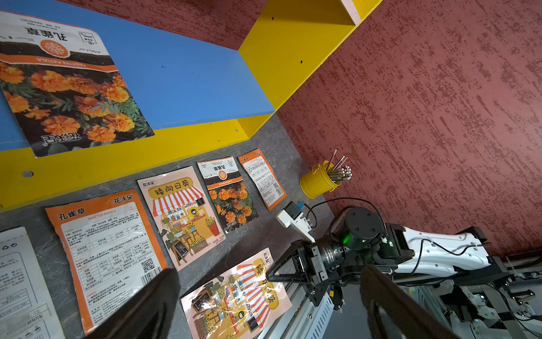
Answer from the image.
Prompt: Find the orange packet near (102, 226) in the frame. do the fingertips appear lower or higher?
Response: lower

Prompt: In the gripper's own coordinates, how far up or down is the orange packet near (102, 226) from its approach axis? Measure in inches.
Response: 4.7 down

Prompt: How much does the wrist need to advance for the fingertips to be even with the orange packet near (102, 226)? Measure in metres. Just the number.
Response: 0.162

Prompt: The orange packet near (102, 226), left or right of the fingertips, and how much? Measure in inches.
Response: 10.1 left

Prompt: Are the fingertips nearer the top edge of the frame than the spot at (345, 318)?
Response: yes

